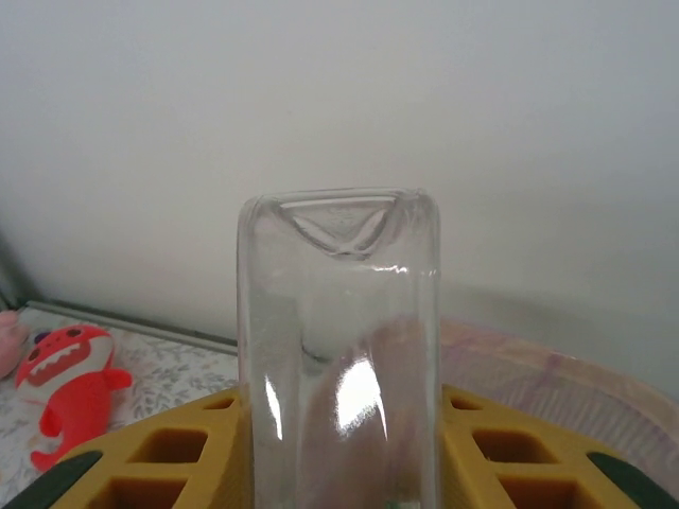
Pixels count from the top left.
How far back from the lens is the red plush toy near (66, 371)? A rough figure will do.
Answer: 577mm
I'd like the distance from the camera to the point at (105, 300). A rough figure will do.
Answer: 817mm
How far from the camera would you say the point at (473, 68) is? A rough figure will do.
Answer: 382mm
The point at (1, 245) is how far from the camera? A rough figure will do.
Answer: 803mm
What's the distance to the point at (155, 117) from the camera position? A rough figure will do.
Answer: 517mm
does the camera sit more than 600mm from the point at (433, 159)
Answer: no
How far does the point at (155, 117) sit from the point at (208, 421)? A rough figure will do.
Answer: 528mm
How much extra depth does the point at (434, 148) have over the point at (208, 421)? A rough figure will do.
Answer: 363mm
